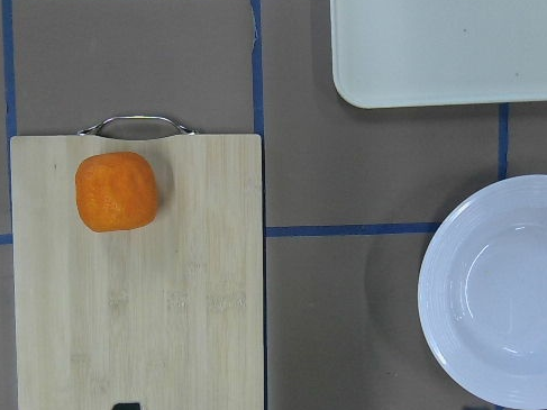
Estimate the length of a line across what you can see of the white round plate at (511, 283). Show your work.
Real size ≈ 21.7 cm
Edges: (511, 179), (511, 407)
Size in the image = 407 − 179 = 228 px
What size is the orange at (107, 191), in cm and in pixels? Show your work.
Real size ≈ 6.6 cm
Edges: (77, 194), (156, 188)
Size in the image = √((156 − 77)² + (194 − 188)²) = 79 px
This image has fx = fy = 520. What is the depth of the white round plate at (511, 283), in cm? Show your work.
Depth = focal length × real size / size in the image = 520 × 21.7 / 228 = 49.5 cm
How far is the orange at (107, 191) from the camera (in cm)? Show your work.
Depth = focal length × real size / size in the image = 520 × 6.6 / 79 = 43.4 cm
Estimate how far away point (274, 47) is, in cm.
50.7
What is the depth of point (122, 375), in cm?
51.3
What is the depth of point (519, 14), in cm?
50.5
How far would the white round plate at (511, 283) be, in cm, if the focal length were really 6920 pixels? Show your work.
Depth = focal length × real size / size in the image = 6920 × 21.7 / 228 = 658.6 cm
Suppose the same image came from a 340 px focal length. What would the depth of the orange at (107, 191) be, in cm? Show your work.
Depth = focal length × real size / size in the image = 340 × 6.6 / 79 = 28.4 cm
